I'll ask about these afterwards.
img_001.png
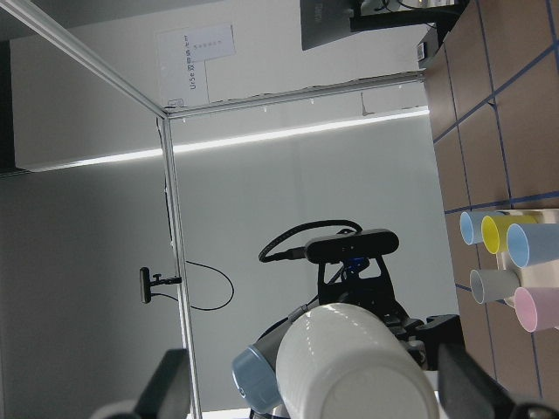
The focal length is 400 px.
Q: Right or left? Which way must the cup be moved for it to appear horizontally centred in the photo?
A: left
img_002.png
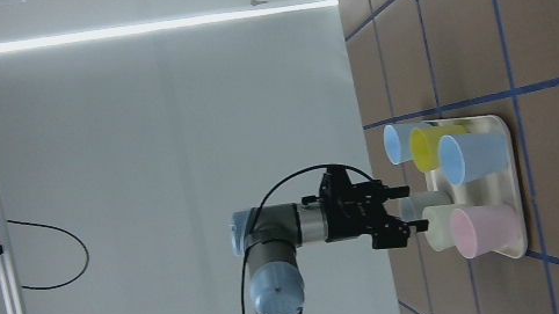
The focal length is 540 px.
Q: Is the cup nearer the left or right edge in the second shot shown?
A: right
